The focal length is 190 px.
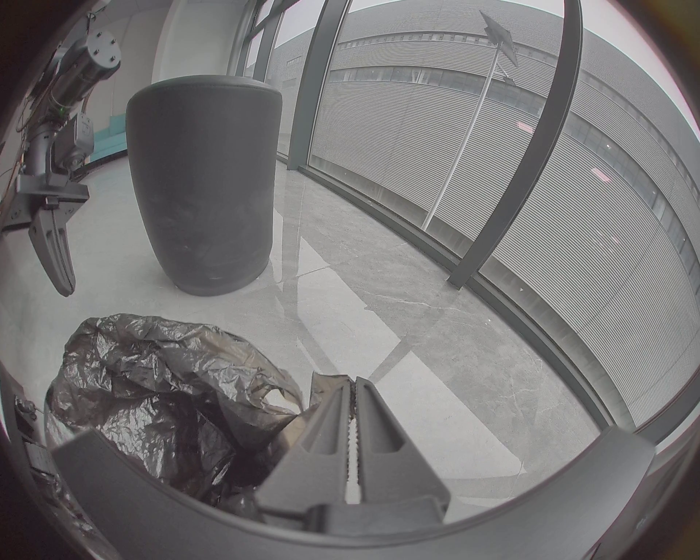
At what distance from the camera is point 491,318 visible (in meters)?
0.622

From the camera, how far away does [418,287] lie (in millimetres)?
645

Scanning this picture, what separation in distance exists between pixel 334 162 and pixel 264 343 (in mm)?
1265

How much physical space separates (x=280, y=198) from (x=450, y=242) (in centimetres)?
89.7

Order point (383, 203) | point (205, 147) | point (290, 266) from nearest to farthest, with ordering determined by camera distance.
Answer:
point (205, 147) < point (290, 266) < point (383, 203)

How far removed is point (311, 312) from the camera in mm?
458

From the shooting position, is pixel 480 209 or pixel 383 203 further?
pixel 383 203

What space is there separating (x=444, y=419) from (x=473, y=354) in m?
0.234

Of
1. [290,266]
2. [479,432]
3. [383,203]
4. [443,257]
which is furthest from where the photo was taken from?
[383,203]

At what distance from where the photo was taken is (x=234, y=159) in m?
0.248

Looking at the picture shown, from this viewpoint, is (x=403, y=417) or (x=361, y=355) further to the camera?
(x=361, y=355)

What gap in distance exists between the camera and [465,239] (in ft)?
2.480

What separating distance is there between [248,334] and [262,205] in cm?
28.3

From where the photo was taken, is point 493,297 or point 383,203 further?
point 383,203

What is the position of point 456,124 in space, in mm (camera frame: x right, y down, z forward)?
(451, -655, 581)

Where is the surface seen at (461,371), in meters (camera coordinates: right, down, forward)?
(0.297, 0.242, 0.421)

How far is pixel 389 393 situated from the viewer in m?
0.351

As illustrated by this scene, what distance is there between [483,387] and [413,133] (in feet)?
3.444

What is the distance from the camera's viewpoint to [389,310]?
0.529 m

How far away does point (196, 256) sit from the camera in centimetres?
31.4

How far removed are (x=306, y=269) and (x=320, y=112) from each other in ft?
4.383

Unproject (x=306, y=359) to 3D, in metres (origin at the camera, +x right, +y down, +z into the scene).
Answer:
(-0.091, 0.166, 0.367)

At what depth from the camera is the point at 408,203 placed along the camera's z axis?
2.992ft
